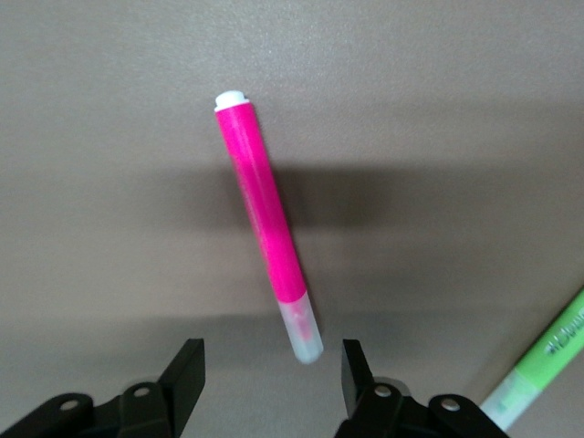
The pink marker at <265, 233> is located 5.8 cm from the end effector's fingertips.
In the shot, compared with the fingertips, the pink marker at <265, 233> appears higher.
